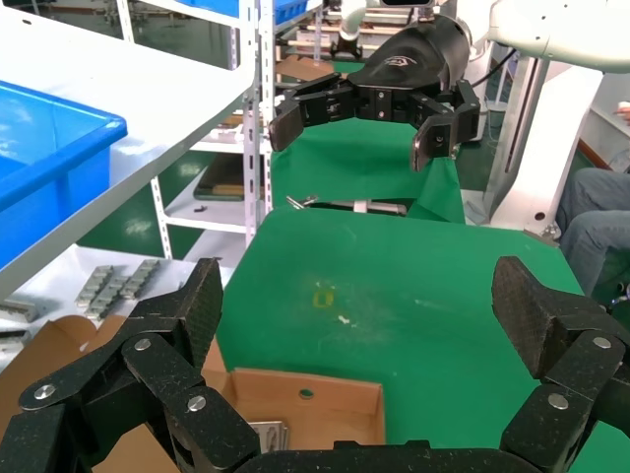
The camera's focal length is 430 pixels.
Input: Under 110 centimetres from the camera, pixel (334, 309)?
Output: Yes
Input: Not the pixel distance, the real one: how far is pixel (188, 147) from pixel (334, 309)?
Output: 31.6 centimetres
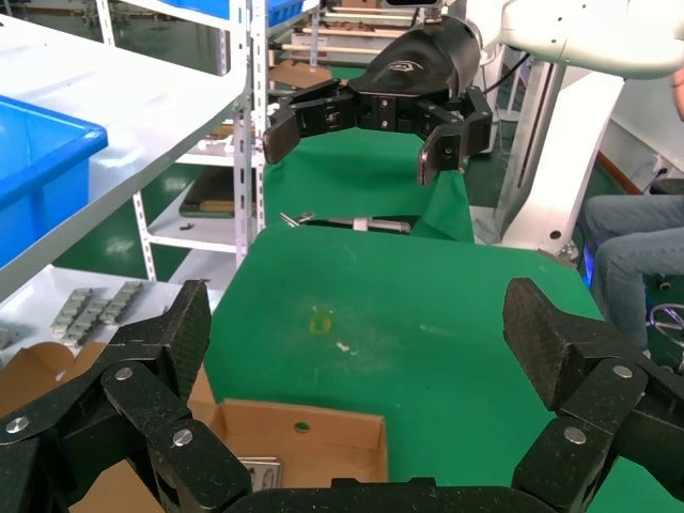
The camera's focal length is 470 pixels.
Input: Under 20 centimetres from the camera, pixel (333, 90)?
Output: No
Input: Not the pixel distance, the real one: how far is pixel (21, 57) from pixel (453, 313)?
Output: 77.8 centimetres
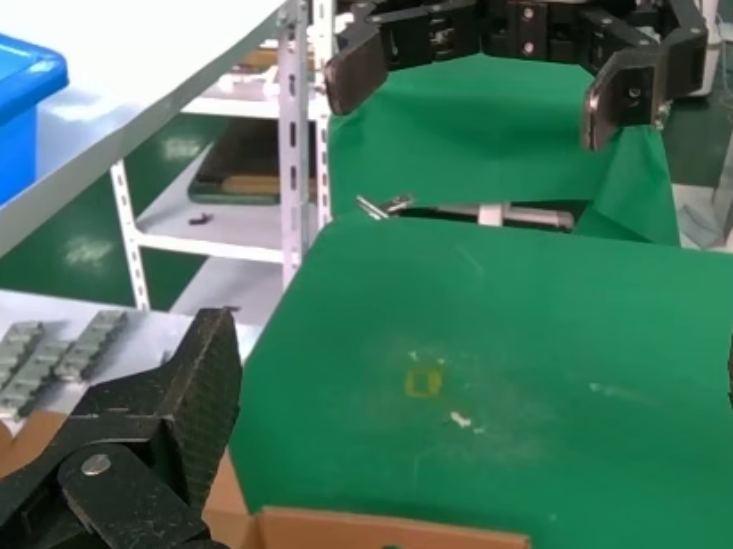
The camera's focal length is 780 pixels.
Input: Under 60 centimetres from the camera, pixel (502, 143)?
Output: No
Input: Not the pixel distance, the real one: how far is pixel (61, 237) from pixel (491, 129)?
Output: 155.9 centimetres
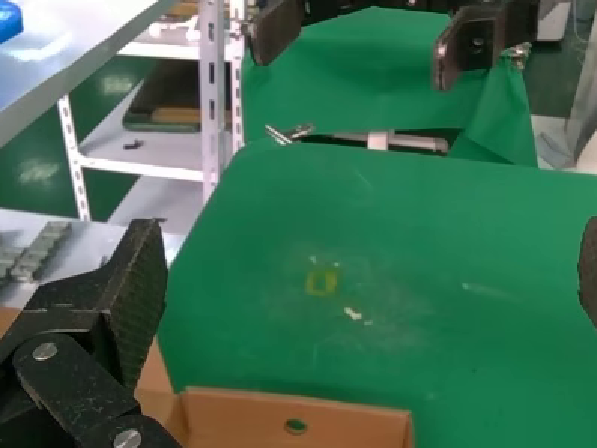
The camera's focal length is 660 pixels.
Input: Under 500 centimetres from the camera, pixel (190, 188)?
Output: Yes
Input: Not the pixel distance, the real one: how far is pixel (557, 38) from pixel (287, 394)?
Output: 353.1 centimetres
